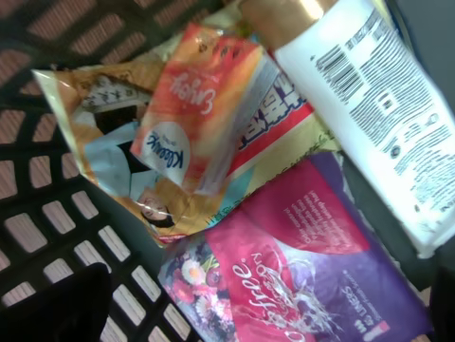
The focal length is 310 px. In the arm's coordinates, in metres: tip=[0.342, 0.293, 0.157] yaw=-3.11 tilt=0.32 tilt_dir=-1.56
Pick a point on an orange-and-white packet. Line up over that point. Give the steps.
Orange-and-white packet: pixel (220, 72)
Spot straight below the gripper: (264, 212)
Offset right in the image ~ -0.022 m
Offset up in the image ~ 0.073 m
Image right, in the arm's axes = (cos(yaw), sin(yaw)) = (cos(-3.11), sin(-3.11)) = (-1.000, -0.032)
Image up, in the arm's axes = (-sin(yaw), cos(yaw)) = (0.032, -1.000)
Move = offset right * image right + offset up * image up = -0.022 * (-1.000, -0.032) + 0.073 * (0.032, -1.000) = (0.024, -0.072) m
New position = tip + move = (0.342, 0.293) + (0.024, -0.072) = (0.366, 0.221) m
Length of the move = sqrt(0.024**2 + (-0.072)**2) = 0.076 m
Lined up already (within 0.02 m)? 0.076 >= 0.02, so no
